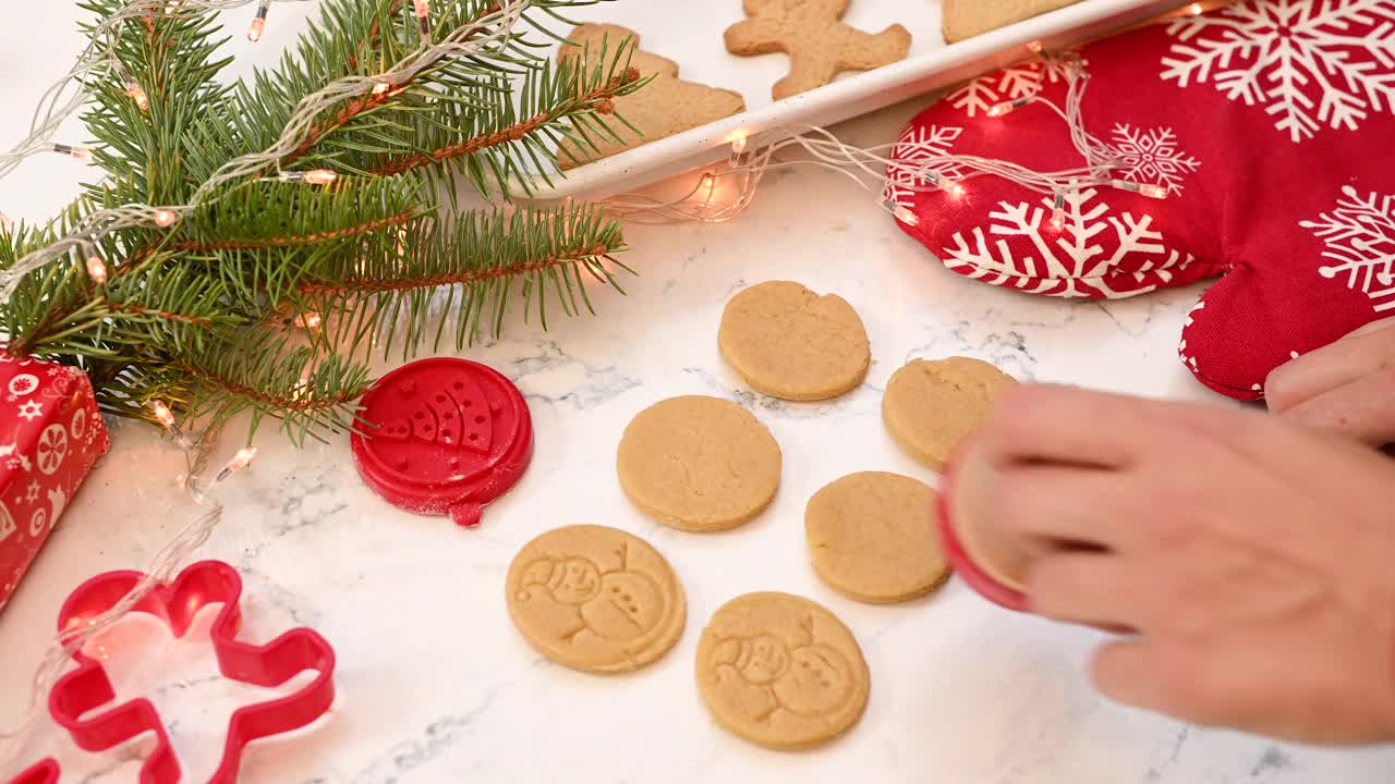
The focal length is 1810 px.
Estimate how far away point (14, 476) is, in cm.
50.6
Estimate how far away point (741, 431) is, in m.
0.555
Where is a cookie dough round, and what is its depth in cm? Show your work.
Pixel: (596, 599)
Edges: (509, 574), (682, 624)
Size in the image = √((682 - 509)² + (624 - 574)²) = 180 px
Actual size ≈ 5.2 cm
Distance = focal length · actual size / size in the image = 1810 · 5.2 / 180 = 52.3 cm
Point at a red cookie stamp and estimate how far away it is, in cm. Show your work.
Pixel: (444, 438)
Edges: (352, 445), (532, 430)
Size in the image = √((532 - 352)² + (445 - 430)²) = 181 px
Actual size ≈ 5.5 cm
Distance = focal length · actual size / size in the image = 1810 · 5.5 / 181 = 55.0 cm
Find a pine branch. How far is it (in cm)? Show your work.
Pixel: (466, 278)
Edges: (296, 306), (622, 239)
Size in the image = √((622 - 296)² + (306 - 239)²) = 333 px
Actual size ≈ 10.2 cm
Distance = focal length · actual size / size in the image = 1810 · 10.2 / 333 = 55.4 cm
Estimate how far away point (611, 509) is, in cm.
54.9
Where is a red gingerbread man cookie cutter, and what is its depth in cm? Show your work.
Pixel: (229, 661)
Edges: (50, 693), (332, 656)
Size in the image = √((332 - 50)² + (693 - 656)²) = 284 px
Actual size ≈ 7.9 cm
Distance = focal length · actual size / size in the image = 1810 · 7.9 / 284 = 50.3 cm
